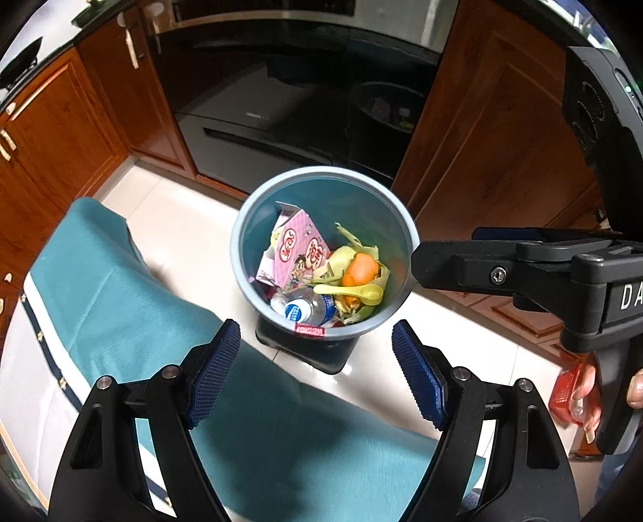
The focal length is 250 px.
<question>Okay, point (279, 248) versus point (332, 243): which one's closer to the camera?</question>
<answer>Point (279, 248).</answer>
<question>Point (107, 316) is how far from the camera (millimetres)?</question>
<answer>178 millimeters.</answer>
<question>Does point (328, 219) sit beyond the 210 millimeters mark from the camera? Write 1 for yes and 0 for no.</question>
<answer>1</answer>
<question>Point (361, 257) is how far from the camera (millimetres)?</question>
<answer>371 millimeters.</answer>
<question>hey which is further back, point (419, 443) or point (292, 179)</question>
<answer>Point (292, 179).</answer>
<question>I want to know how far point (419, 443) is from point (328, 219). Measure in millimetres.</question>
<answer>353 millimeters.</answer>
